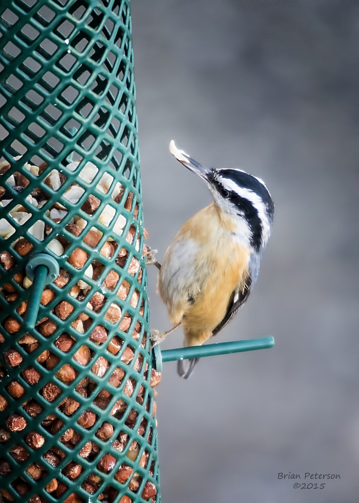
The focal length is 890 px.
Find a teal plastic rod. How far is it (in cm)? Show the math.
Location: (216, 349)
Opposite edges: (162, 356), (273, 341)
Size in pixels = √((273 − 162)² + (356 − 341)²) = 112 px
Physical size ≈ 4.1 cm
Depth = focal length × physical size / size in pixels = 890 × 4.1 / 112 = 32.6 cm
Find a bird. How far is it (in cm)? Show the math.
Location: (215, 254)
Opposite edges: (178, 373), (241, 170)
Size in pixels = √((241 − 178)² + (373 − 170)²) = 213 px
Physical size ≈ 8.8 cm
Depth = focal length × physical size / size in pixels = 890 × 8.8 / 213 = 36.8 cm
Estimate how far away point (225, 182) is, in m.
0.362
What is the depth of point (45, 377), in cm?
27.6
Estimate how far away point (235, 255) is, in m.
0.370
